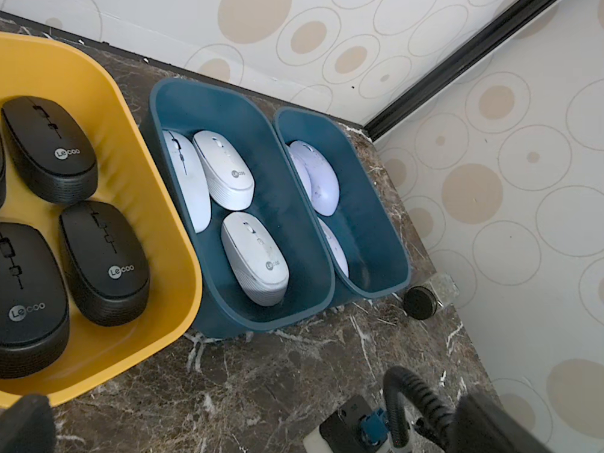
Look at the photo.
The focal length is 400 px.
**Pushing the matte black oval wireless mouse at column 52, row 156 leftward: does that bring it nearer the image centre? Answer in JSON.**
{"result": "no"}

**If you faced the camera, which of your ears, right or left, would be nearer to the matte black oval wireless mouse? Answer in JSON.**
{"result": "right"}

